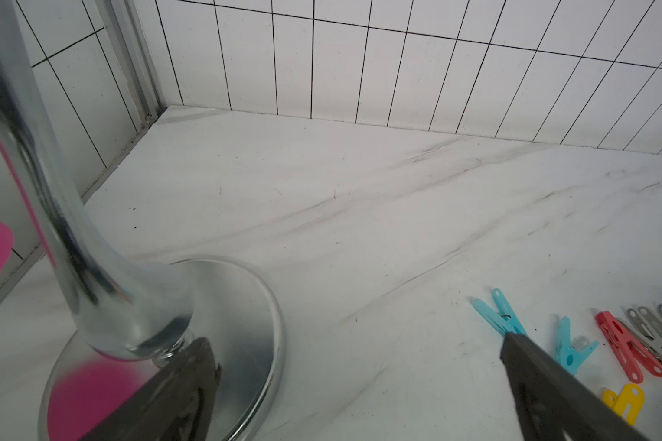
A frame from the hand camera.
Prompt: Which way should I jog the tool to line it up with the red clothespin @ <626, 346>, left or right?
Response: right

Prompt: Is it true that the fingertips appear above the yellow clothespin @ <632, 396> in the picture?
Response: yes

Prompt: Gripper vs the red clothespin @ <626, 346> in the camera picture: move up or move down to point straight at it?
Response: down

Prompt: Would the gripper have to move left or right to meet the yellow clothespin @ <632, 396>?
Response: right

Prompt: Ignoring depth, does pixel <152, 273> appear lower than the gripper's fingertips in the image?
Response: no

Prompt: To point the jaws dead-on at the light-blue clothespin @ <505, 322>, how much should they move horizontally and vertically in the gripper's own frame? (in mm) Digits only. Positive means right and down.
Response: 136, 135

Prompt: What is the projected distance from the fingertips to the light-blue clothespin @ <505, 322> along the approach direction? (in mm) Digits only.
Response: 117

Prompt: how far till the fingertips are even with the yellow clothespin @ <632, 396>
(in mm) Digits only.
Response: 66

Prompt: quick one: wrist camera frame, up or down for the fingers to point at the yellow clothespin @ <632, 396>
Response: down

